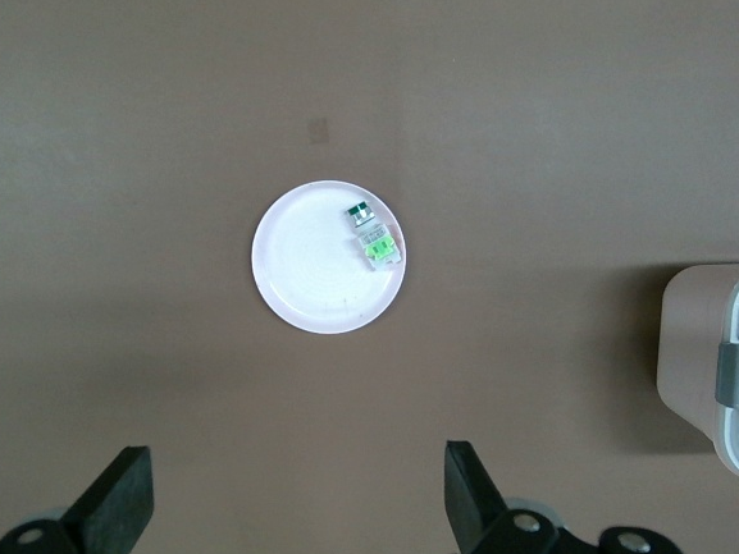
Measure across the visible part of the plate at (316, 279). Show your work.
Physical size ≈ 18.6 cm
Edges: (328, 181), (328, 333)
Size in pixels = 333 - 181 = 152 px
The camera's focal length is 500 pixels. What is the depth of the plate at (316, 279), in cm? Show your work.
Distance = focal length · physical size / size in pixels = 500 · 18.6 / 152 = 61.2 cm
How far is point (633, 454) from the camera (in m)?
0.658
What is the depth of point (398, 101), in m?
0.594
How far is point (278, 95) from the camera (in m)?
0.587
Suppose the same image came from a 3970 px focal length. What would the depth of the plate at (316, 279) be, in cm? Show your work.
Distance = focal length · physical size / size in pixels = 3970 · 18.6 / 152 = 485.8 cm
